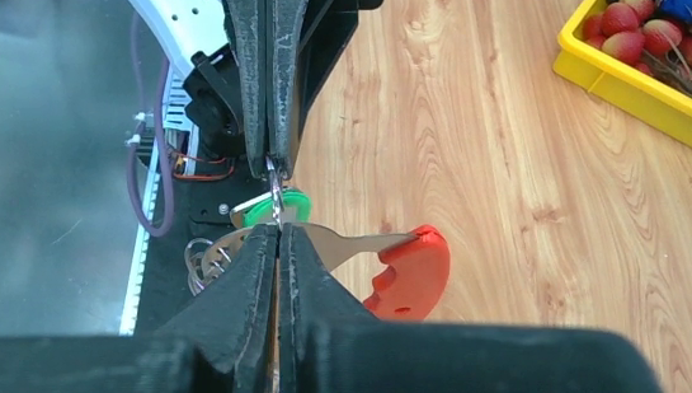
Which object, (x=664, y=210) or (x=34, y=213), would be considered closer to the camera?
(x=34, y=213)

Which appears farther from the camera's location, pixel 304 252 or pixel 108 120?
pixel 108 120

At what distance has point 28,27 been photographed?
0.616 m

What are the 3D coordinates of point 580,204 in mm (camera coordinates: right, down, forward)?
(242, 7, 602)

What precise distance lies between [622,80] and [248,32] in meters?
0.583

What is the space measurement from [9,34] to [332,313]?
0.696 metres

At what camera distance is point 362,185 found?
580 millimetres

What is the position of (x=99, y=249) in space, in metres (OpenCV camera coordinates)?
(-0.240, 0.052, 0.508)

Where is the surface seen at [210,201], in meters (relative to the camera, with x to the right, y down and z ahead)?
(-0.138, 0.005, 0.538)

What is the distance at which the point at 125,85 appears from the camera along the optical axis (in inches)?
23.45

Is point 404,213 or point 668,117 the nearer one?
point 404,213

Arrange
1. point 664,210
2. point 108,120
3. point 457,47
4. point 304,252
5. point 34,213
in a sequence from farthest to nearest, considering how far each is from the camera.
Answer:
point 457,47 > point 664,210 > point 108,120 > point 34,213 > point 304,252

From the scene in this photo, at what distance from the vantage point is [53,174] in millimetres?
536

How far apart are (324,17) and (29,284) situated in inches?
17.22

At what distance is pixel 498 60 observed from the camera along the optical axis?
67.8cm

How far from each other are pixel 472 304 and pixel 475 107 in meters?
0.231

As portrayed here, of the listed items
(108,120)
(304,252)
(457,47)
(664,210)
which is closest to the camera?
(304,252)

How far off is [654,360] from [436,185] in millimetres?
250

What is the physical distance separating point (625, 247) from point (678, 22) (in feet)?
0.859

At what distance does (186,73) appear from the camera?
44.9cm

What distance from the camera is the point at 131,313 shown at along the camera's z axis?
485 millimetres

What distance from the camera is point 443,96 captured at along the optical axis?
645mm

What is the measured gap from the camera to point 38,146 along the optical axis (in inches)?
21.57
